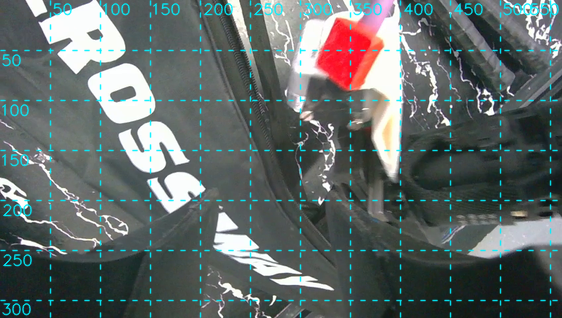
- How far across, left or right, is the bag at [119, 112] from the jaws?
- 118 mm left
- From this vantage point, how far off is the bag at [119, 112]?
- About 220 mm
